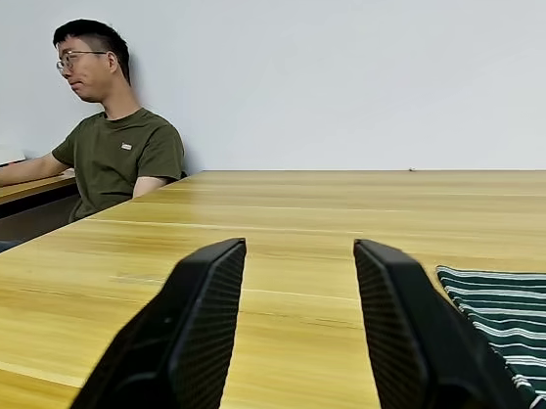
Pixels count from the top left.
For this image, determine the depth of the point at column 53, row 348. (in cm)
About 27.9 cm.
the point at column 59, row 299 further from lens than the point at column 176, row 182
No.
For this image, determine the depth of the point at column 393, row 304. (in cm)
About 6.1 cm.
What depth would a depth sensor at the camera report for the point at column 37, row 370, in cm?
About 25.6 cm.
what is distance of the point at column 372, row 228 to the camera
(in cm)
About 49.8 cm.
